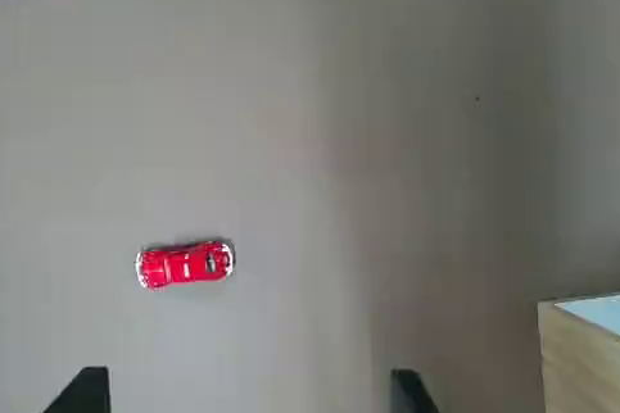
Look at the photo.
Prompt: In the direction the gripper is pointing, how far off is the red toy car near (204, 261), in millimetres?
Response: 434 millimetres

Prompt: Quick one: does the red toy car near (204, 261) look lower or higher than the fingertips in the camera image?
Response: higher

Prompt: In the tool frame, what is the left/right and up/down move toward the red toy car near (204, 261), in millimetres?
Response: 88 millimetres to the left, 57 millimetres down

